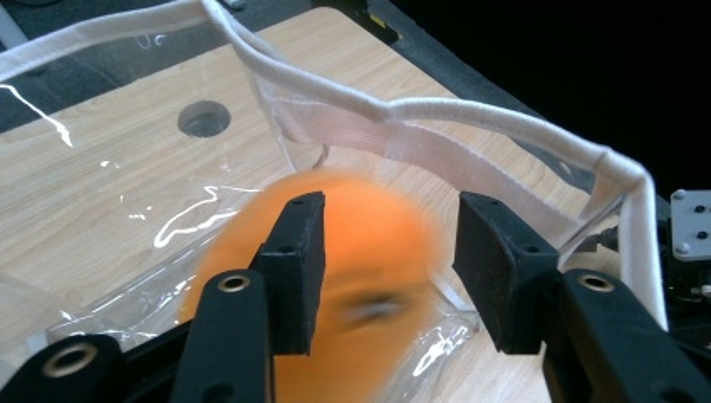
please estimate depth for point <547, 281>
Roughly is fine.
0.08 m
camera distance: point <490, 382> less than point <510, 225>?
no
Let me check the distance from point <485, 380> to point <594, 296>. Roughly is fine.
0.31 m
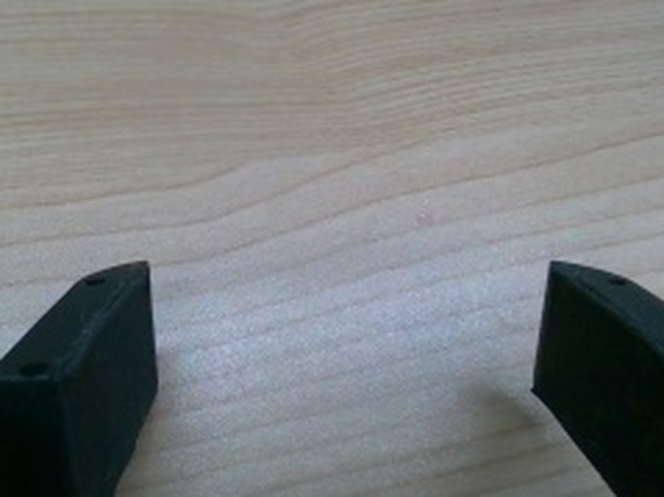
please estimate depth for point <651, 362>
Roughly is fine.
0.08 m
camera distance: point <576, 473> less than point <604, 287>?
no
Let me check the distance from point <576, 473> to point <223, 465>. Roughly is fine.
0.07 m
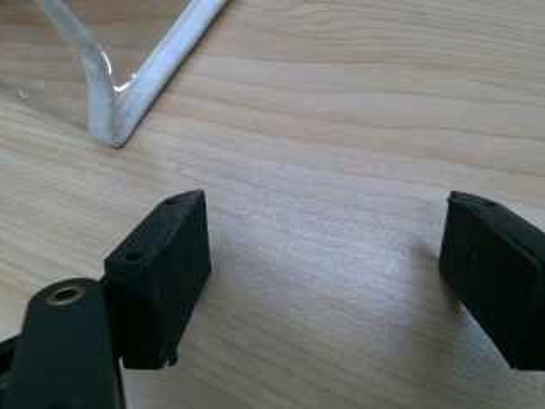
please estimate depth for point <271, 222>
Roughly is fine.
0.16 m
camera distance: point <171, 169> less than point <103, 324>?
no
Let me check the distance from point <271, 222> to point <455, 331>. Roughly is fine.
0.08 m
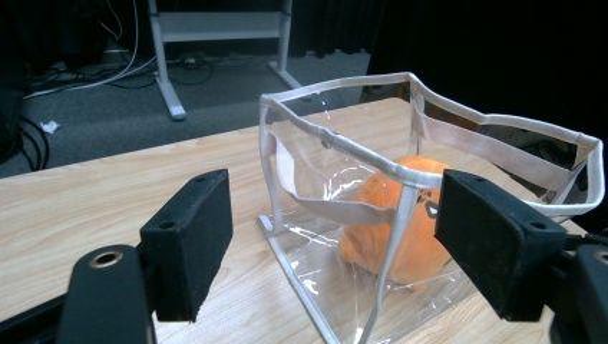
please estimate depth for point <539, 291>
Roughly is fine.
0.07 m
